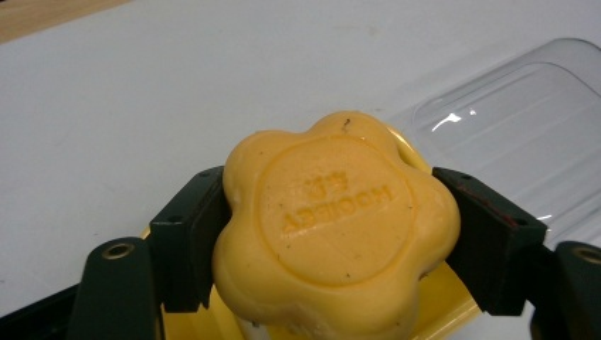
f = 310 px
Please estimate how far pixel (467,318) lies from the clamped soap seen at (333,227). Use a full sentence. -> The 3D distance between pixel (467,318) and the clamped soap seen at (333,227) comes to 0.087 m.
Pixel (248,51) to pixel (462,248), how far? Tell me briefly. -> The 3D distance between pixel (248,51) and pixel (462,248) comes to 0.189 m.
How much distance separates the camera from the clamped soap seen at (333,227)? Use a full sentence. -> Looking through the camera, the clamped soap seen at (333,227) is about 0.060 m away.
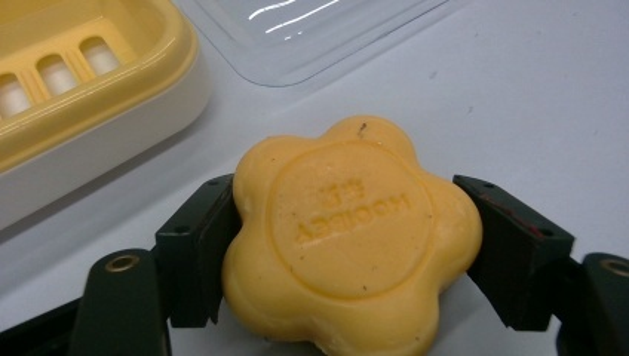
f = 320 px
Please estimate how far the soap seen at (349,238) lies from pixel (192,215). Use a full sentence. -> The 3D distance between the soap seen at (349,238) and pixel (192,215) comes to 0.034 m.
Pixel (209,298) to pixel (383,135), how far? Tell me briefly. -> The 3D distance between pixel (209,298) and pixel (383,135) comes to 0.053 m.
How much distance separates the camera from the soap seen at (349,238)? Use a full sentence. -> Looking through the camera, the soap seen at (349,238) is about 0.061 m away.
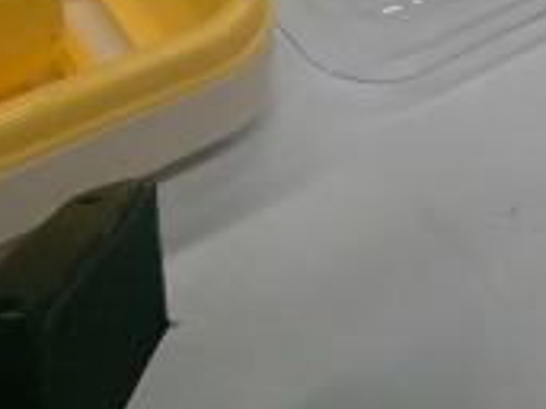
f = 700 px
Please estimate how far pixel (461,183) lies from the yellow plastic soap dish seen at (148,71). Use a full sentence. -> The 3D distance between pixel (461,183) and the yellow plastic soap dish seen at (148,71) comes to 0.074 m.
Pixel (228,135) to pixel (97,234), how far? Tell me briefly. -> The 3D distance between pixel (228,135) and pixel (97,234) comes to 0.075 m.
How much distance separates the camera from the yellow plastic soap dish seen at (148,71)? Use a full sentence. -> Looking through the camera, the yellow plastic soap dish seen at (148,71) is about 0.128 m away.
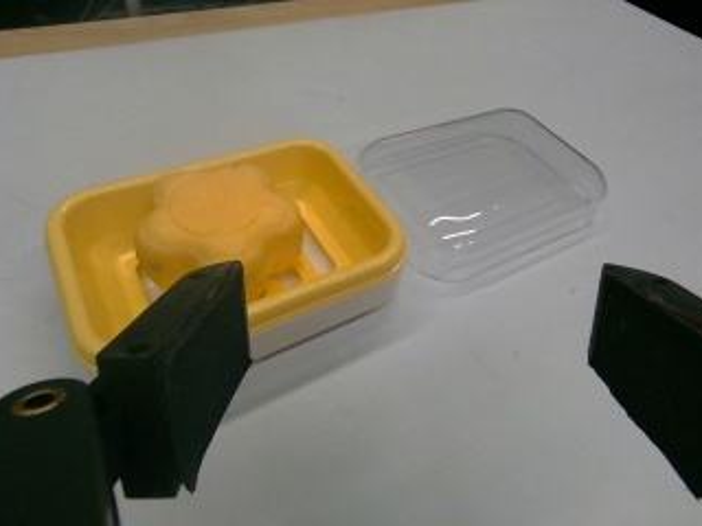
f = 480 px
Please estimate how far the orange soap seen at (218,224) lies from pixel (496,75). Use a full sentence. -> The 3D distance between the orange soap seen at (218,224) and pixel (496,75) comes to 0.296 m.
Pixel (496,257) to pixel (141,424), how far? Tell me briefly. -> The 3D distance between pixel (496,257) and pixel (141,424) comes to 0.210 m.
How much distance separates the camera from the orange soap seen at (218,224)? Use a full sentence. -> Looking through the camera, the orange soap seen at (218,224) is about 0.181 m away.
